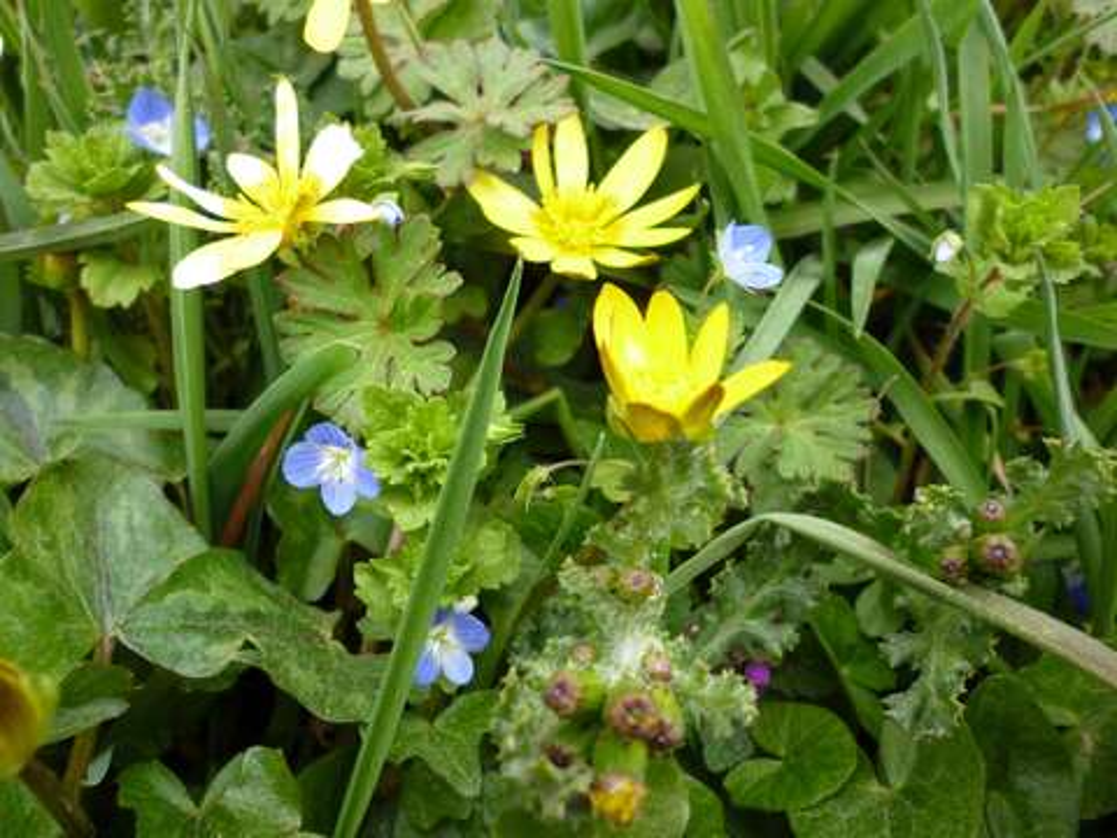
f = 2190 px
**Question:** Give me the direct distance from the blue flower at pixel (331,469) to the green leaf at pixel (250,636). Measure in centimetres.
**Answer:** 2.6 cm

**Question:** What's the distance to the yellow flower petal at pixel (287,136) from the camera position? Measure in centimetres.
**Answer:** 29.5 cm

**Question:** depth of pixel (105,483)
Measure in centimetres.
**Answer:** 28.8 cm

